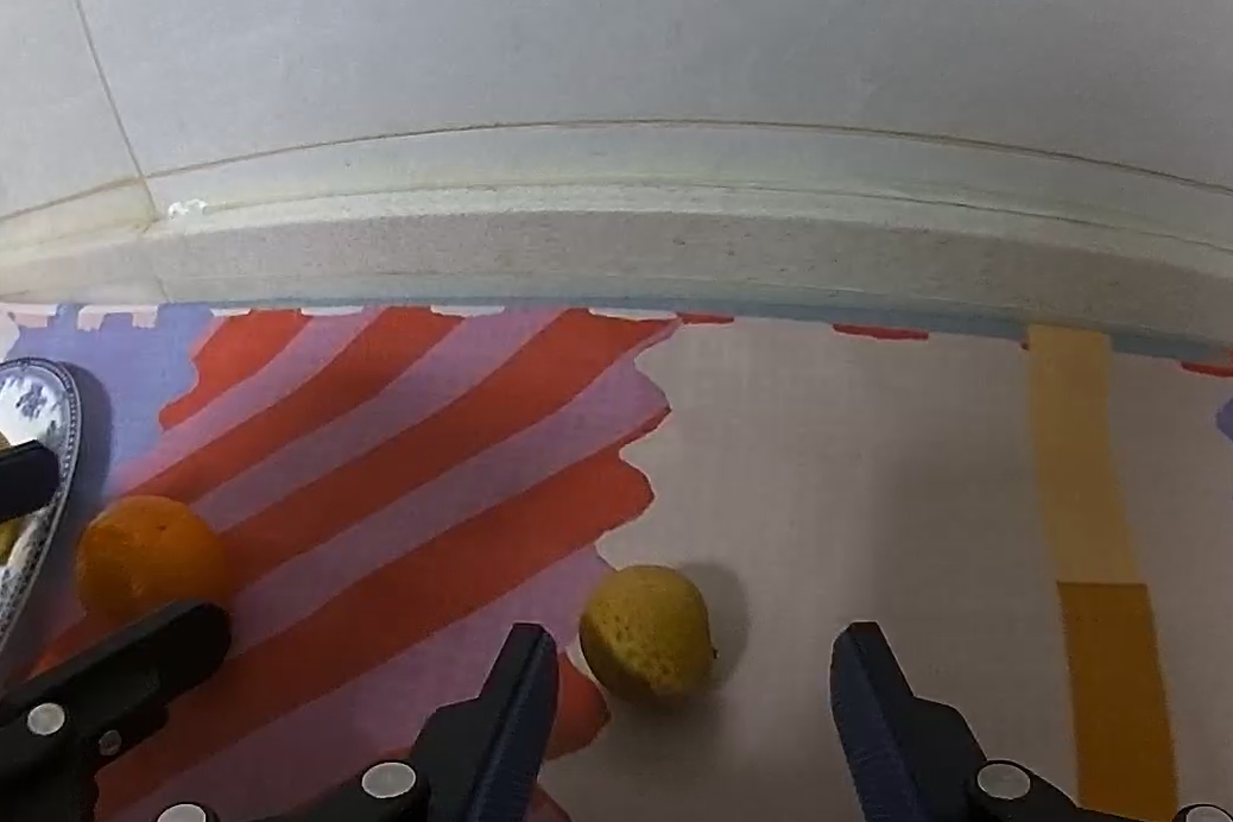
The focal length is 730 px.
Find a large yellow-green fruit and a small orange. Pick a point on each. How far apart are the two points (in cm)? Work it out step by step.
Large yellow-green fruit: pixel (646, 643), depth ≈ 12.8 cm
Small orange: pixel (145, 551), depth ≈ 13.0 cm
Difference across the image ≈ 11.6 cm
Depth difference = 13.0 − 12.8 = 0.2 cm
Straight-line distance = √(difference across the image² + depth difference²) = √(11.6² + 0.2²) = 11.6 cm
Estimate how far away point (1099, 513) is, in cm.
16.2
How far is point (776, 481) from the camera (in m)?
0.174
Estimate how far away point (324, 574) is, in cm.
16.3
